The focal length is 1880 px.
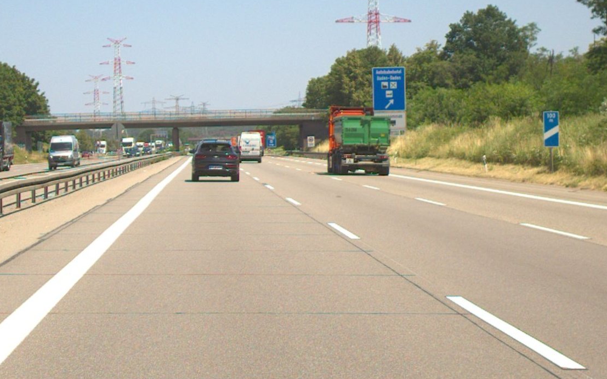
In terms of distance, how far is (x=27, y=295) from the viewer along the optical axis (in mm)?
18714

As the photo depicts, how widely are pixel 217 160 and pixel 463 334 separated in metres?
61.5

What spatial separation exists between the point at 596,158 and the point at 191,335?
62.4 m

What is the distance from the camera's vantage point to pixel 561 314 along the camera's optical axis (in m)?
16.9

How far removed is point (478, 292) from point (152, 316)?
4281mm

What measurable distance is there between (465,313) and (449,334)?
201 centimetres

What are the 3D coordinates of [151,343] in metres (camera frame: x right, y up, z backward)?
(-1.15, -1.16, -14.21)

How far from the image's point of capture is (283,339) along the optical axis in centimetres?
1460

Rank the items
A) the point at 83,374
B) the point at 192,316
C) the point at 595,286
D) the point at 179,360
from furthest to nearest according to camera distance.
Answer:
the point at 595,286 > the point at 192,316 > the point at 179,360 > the point at 83,374

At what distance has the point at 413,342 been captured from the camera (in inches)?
570

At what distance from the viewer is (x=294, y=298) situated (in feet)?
59.9

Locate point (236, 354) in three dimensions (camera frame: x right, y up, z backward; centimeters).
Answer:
(-49, -118, -1361)

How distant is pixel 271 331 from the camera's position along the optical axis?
1525cm

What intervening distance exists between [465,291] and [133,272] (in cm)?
431

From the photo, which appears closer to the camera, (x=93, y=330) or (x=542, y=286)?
(x=93, y=330)

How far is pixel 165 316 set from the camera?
16447 millimetres

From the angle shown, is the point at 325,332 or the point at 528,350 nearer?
the point at 528,350

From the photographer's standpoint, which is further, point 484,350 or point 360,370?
point 484,350

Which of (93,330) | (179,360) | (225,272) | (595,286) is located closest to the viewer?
(179,360)

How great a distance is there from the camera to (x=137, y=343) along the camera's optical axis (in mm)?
14200

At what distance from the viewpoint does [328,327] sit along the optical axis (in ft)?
50.7

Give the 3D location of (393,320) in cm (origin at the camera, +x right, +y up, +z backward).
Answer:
(78, -112, -1626)

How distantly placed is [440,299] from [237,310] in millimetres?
2355
